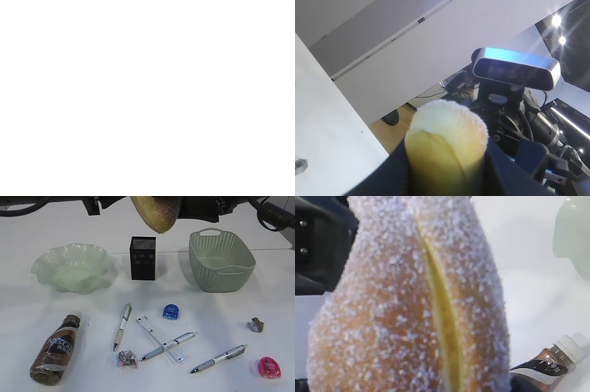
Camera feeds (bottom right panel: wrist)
tool-frame up/down offset to the bread located at (408, 326): up: 37 mm
